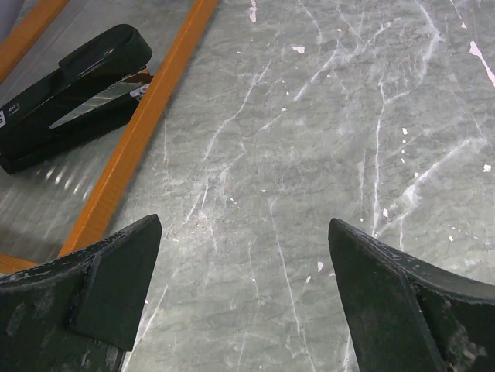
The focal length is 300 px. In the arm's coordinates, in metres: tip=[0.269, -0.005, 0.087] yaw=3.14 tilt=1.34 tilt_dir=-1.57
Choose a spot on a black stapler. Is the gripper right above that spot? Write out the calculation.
Black stapler: at (69, 85)
Where the gripper would land: (252, 264)
Error right in the image: about -0.135 m
Error up in the image: about 0.118 m
Image right, in the arm's axes = (cos(yaw), sin(yaw)) = (cos(3.14), sin(3.14)) = (-1.000, 0.002)
Image up, in the arm's axes = (-sin(yaw), cos(yaw)) = (-0.002, -1.000)
Move = error right * image right + error up * image up = -0.135 * (-1.000, 0.002) + 0.118 * (-0.002, -1.000) = (0.135, -0.118) m
Goal = tip + move = (0.269, -0.005) + (0.135, -0.118) = (0.404, -0.123) m
Length of the move = sqrt(0.135^2 + (-0.118)^2) = 0.179 m
Lined up (within 0.02 m)? 0.179 >= 0.02, so no
